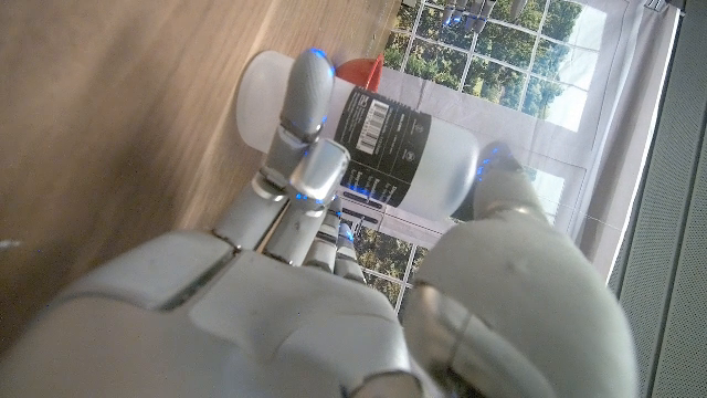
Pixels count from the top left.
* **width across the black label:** 0.046 meters.
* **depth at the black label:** 0.131 meters.
